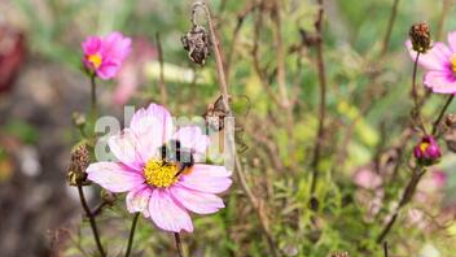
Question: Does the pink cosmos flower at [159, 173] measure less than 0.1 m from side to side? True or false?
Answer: True.

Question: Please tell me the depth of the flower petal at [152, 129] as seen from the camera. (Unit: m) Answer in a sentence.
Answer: The z-distance from the camera to the flower petal at [152, 129] is 0.668 m.

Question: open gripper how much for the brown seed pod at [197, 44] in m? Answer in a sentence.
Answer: To grasp the brown seed pod at [197, 44], the gripper must open about 0.013 m.

